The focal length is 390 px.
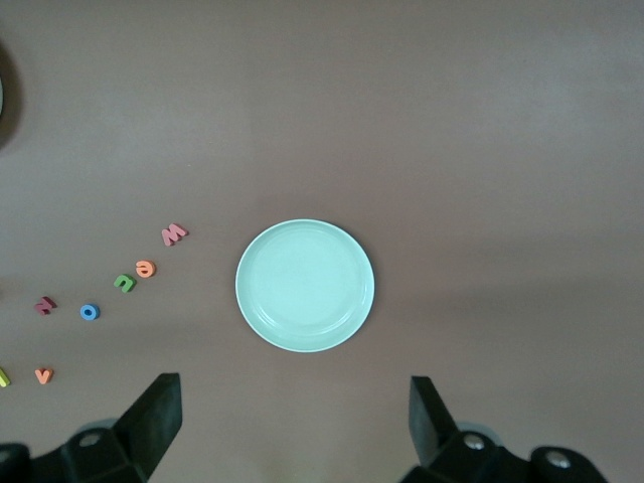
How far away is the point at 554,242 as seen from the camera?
0.554 m

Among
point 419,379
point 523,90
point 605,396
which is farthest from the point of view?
point 605,396

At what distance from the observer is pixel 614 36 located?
50.2 centimetres

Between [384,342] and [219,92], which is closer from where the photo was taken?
[219,92]

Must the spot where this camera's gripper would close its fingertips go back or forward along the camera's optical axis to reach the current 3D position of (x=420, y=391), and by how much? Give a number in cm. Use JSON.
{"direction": "back", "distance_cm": 3.1}

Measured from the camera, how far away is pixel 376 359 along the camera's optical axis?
597 millimetres

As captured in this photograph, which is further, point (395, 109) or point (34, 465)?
point (395, 109)

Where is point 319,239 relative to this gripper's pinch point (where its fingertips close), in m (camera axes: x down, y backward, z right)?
(-0.064, -0.397, 0.004)

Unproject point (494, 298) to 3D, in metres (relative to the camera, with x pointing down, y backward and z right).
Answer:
(0.081, -0.572, 0.251)

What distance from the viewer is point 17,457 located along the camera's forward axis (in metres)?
0.110

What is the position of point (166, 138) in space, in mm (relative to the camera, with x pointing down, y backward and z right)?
(-147, -545, -222)

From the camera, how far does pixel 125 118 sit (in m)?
0.542

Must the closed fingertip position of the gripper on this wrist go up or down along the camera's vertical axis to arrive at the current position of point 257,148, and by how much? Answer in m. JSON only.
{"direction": "up", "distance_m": 0.192}

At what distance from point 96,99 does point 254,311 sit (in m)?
0.373

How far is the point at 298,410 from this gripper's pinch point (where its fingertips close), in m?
0.500

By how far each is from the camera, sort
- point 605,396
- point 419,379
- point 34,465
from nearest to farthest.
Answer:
point 34,465 → point 419,379 → point 605,396

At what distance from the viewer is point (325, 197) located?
554mm

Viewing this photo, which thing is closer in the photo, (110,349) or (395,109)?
(395,109)

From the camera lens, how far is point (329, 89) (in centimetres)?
52.6

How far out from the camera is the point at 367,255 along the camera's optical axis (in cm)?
56.6

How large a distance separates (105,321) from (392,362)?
0.450 m

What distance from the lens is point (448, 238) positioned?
0.558m

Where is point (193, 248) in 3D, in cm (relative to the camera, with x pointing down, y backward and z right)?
(0.7, -57.5, -19.3)

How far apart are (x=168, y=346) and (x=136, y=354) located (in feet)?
0.181

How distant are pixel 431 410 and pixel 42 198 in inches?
25.36

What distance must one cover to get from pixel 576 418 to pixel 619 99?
47.4 centimetres

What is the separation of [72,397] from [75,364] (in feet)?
0.197
